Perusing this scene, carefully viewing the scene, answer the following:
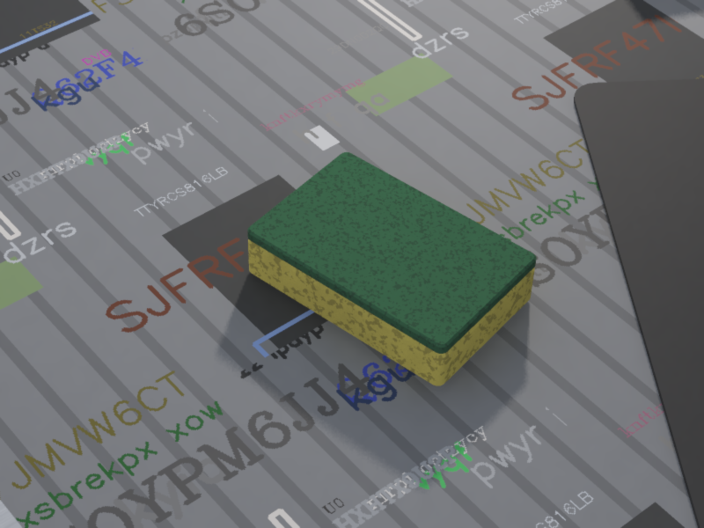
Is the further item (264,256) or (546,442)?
(264,256)

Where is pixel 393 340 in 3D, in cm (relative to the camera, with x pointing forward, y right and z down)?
(66.6, 1.8, 3.3)

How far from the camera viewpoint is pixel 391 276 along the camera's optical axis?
0.674 metres

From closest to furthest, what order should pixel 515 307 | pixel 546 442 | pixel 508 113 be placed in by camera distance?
pixel 546 442 → pixel 515 307 → pixel 508 113

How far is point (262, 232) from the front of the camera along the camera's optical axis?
2.270ft

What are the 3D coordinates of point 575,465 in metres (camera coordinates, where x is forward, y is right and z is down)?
(0.639, 0.092, 0.083)

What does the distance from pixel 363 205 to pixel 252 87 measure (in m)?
0.134

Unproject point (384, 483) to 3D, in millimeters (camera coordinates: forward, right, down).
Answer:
(631, 13, 89)

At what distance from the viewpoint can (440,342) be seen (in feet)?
2.126

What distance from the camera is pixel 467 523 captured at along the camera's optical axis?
0.618 m

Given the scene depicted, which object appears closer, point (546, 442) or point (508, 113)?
point (546, 442)

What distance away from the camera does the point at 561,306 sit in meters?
0.703

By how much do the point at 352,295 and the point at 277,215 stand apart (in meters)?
0.059

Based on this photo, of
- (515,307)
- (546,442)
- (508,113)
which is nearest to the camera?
(546,442)

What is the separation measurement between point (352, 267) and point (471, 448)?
0.316 ft

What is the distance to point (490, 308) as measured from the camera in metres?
0.668

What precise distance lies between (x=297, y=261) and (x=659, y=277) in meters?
0.169

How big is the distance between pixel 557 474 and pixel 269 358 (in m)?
0.135

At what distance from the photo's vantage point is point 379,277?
67.4cm

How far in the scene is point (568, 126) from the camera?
0.792 meters

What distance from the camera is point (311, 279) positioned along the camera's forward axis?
0.682 metres

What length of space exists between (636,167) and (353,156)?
14.5cm

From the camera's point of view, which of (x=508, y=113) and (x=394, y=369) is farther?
(x=508, y=113)
